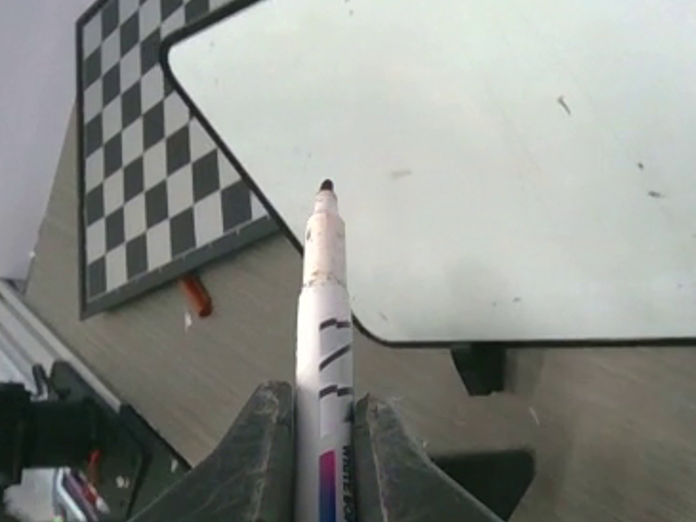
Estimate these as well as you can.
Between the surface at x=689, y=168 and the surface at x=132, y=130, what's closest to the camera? the surface at x=689, y=168
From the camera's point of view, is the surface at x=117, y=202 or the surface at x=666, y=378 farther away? the surface at x=117, y=202
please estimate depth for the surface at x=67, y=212 34 in
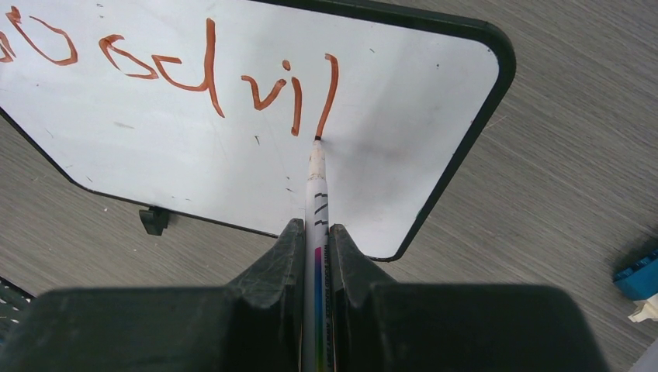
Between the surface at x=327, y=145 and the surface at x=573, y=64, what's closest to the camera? the surface at x=327, y=145
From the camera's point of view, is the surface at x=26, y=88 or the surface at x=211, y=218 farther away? the surface at x=211, y=218
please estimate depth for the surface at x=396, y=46 5 in
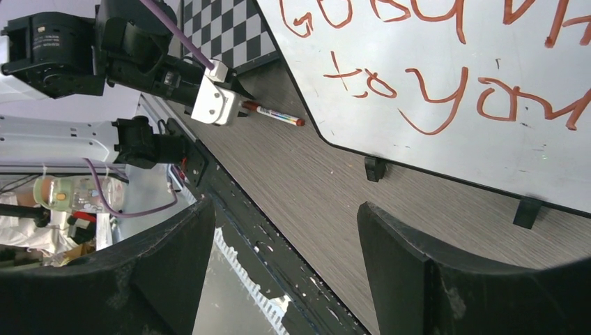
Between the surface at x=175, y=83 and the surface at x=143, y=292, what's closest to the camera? the surface at x=143, y=292
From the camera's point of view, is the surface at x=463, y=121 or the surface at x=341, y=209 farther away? the surface at x=341, y=209
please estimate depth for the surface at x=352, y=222 15 in
